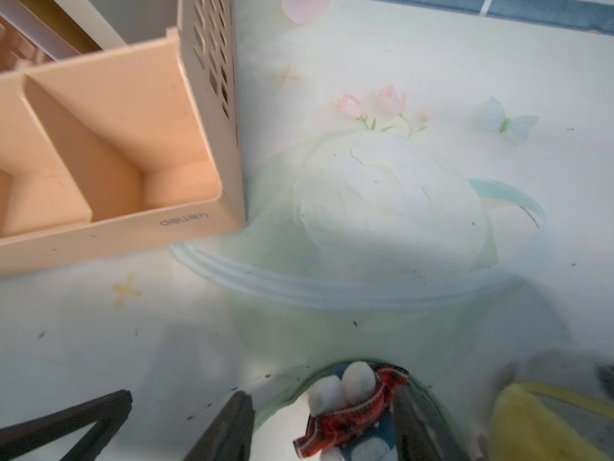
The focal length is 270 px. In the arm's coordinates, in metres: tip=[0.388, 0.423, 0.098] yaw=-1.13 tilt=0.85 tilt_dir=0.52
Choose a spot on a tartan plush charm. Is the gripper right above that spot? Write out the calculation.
Tartan plush charm: at (340, 426)
Where the gripper would land: (324, 390)
Gap right in the picture ≈ 0.007 m
Gap up in the picture ≈ -0.013 m
Picture right, in the arm's axes = (cos(yaw), sin(yaw)) = (cos(-1.13), sin(-1.13)) = (0.427, -0.904)
Picture up, in the arm's axes = (-sin(yaw), cos(yaw)) = (0.904, 0.427)
Move = gap right · picture right + gap up · picture up = 0.007 · (0.427, -0.904) + (-0.013) · (0.904, 0.427) = (-0.009, -0.012) m
Goal = tip + move = (0.388, 0.423) + (-0.009, -0.012) = (0.379, 0.411) m
Length of the move = √((-0.009)² + (-0.012)²) = 0.015 m
Lined up (within 0.02 m)? 0.015 < 0.02, so yes
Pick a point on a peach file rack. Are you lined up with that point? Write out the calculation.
Peach file rack: at (84, 156)
Where the gripper would land: (324, 390)
Gap right in the picture ≈ -0.139 m
Gap up in the picture ≈ 0.115 m
Picture right, in the arm's axes = (cos(yaw), sin(yaw)) = (cos(-1.13), sin(-1.13)) = (0.427, -0.904)
Picture up, in the arm's axes = (-sin(yaw), cos(yaw)) = (0.904, 0.427)
Move = gap right · picture right + gap up · picture up = -0.139 · (0.427, -0.904) + 0.115 · (0.904, 0.427) = (0.045, 0.175) m
Goal = tip + move = (0.388, 0.423) + (0.045, 0.175) = (0.433, 0.598) m
Length of the move = √(0.045² + 0.175²) = 0.181 m
Lined up (within 0.02 m)? 0.181 ≥ 0.02, so no
